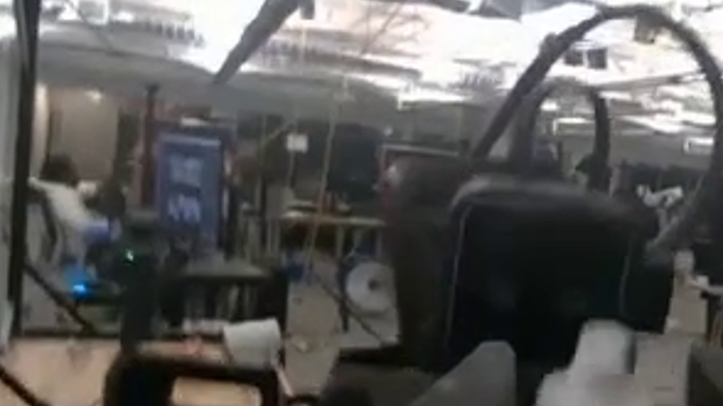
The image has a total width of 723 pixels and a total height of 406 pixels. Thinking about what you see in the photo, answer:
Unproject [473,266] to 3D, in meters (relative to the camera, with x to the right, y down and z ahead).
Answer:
(0.028, 0.016, 0.200)

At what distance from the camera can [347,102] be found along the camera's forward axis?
5.302m

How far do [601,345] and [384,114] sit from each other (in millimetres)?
5229

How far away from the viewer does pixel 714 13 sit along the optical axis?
4.614 meters

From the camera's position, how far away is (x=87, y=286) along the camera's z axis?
3.320 m

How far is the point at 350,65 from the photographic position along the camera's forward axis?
533.3 cm

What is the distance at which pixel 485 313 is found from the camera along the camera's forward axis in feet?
0.660

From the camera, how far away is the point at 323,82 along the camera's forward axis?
5.325 meters

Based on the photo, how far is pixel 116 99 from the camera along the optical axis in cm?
524.5

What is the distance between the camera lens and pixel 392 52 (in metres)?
5.329

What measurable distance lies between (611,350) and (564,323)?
103mm

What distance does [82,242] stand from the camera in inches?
154.33

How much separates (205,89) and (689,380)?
535.3cm

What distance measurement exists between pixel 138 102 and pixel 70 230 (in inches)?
56.23

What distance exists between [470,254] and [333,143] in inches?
199.35

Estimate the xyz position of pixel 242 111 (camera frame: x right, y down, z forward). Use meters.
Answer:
(-0.718, -0.560, 5.289)

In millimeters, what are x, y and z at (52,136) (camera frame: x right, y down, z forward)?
(-1772, -375, 5131)
